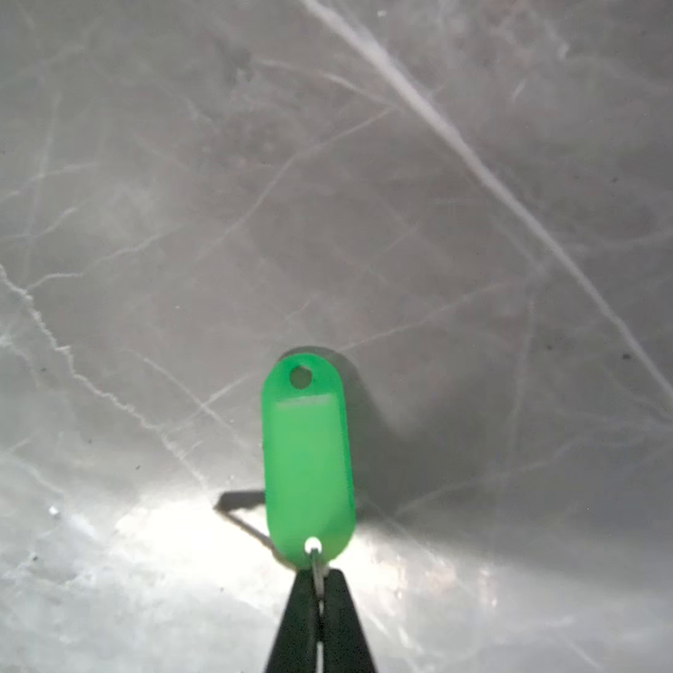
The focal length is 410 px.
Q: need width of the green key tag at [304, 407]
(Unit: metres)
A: 0.022 metres
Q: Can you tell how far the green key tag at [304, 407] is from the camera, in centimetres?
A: 10.5 centimetres
